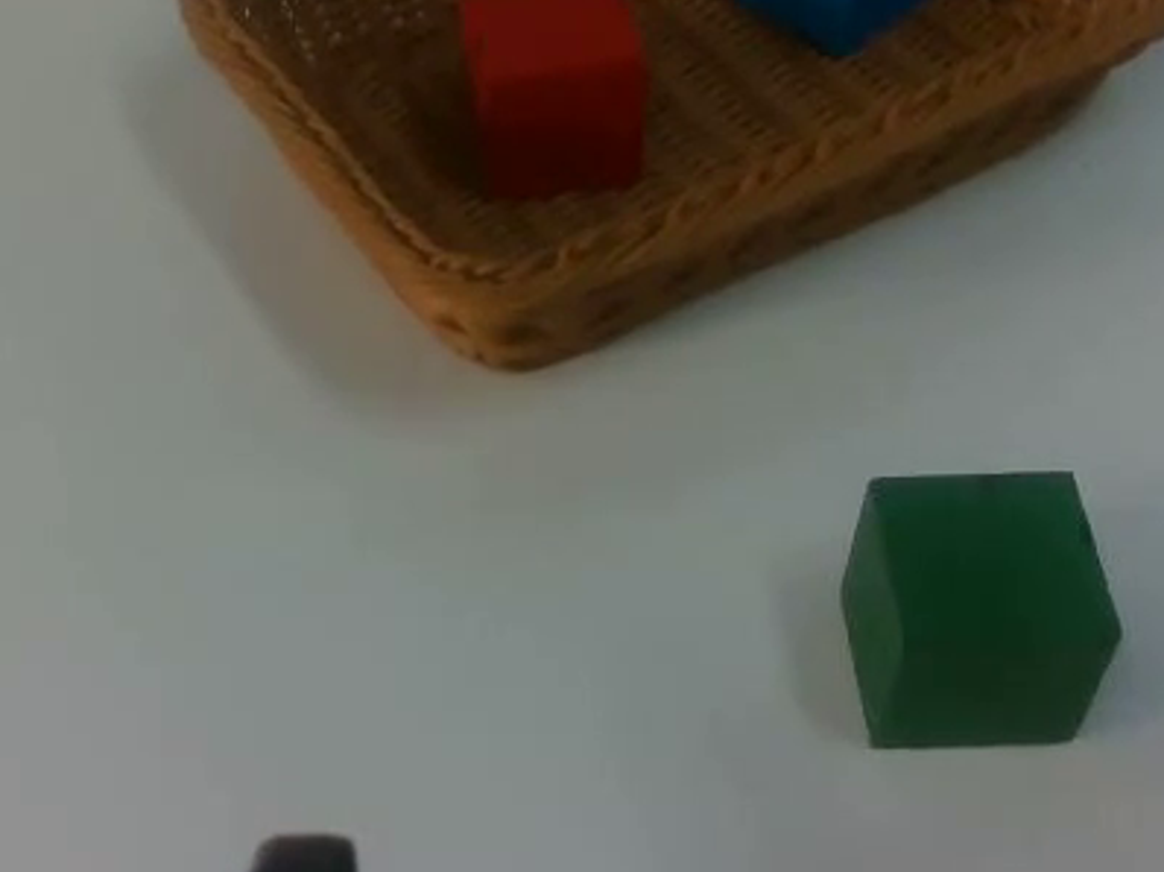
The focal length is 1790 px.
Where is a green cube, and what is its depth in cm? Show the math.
Pixel: (975, 613)
Opposite edges: (976, 474), (985, 746)
Size in pixels = sqrt((985 - 976)^2 + (746 - 474)^2) = 272 px
Physical size ≈ 6.7 cm
Distance from the camera = focal length * physical size / size in pixels = 1790 * 6.7 / 272 = 44.1 cm
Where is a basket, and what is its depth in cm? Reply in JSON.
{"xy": [630, 288], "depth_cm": 51.4}
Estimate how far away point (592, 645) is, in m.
0.47
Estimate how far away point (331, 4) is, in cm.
59.9
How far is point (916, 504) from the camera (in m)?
0.44
